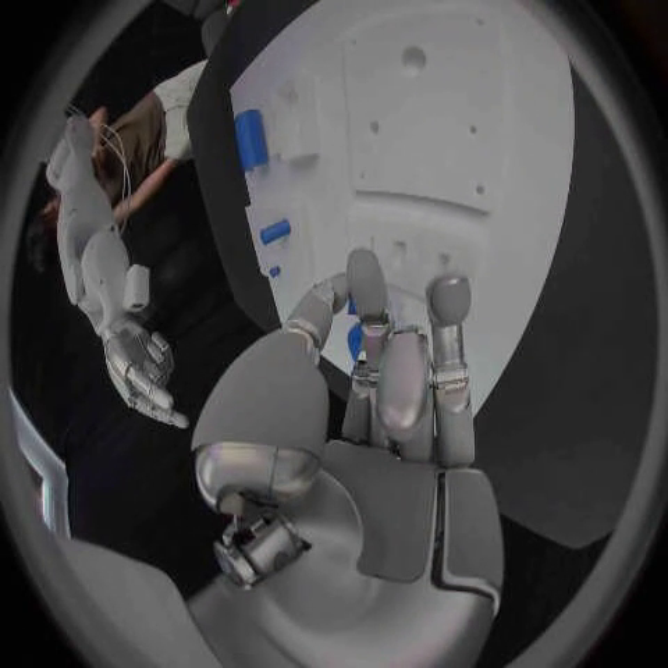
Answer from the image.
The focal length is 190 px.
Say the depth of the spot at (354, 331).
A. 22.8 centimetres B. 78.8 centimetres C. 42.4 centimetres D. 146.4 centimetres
A. 22.8 centimetres
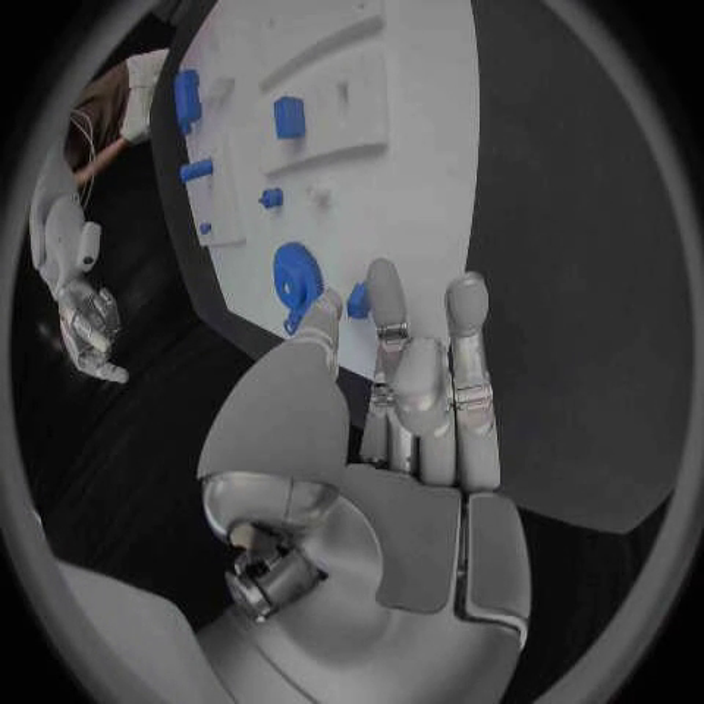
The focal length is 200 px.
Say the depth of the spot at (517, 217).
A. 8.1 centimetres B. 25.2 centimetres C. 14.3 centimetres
A. 8.1 centimetres
